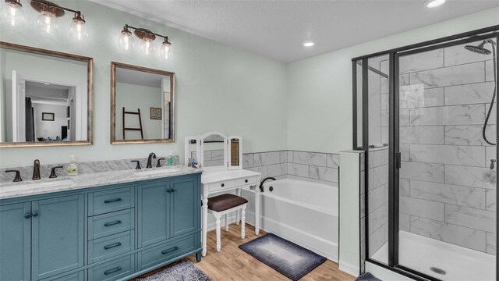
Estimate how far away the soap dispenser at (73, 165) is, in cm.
209.6
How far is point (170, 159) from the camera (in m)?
2.701
